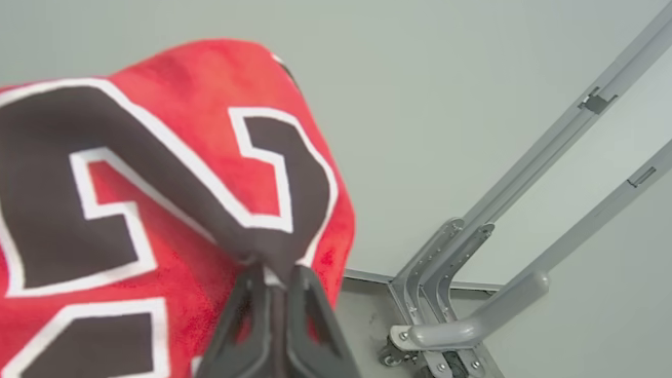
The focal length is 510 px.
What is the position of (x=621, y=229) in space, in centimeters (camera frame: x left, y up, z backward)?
(-39.3, -5.8, -72.9)

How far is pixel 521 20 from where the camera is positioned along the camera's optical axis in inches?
25.79

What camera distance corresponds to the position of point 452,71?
0.666 m

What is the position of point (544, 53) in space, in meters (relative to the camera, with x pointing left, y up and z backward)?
(-0.267, 0.172, -0.703)

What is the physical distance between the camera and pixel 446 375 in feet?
2.623

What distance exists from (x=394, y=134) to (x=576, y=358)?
16.13 inches

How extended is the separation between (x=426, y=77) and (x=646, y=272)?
388 millimetres

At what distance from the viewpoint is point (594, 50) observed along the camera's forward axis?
2.396 feet

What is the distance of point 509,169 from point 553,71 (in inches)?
6.43

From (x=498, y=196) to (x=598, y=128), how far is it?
6.94 inches

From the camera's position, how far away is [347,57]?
0.598m

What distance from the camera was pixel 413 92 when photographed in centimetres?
66.4

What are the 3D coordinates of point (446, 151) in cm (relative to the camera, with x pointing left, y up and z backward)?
(-15.7, 5.2, -75.4)

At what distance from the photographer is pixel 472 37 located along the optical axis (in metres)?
0.645

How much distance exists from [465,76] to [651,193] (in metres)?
0.300

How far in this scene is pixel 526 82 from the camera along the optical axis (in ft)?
2.374

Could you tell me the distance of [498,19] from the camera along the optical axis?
0.643m

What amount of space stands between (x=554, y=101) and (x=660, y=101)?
192mm
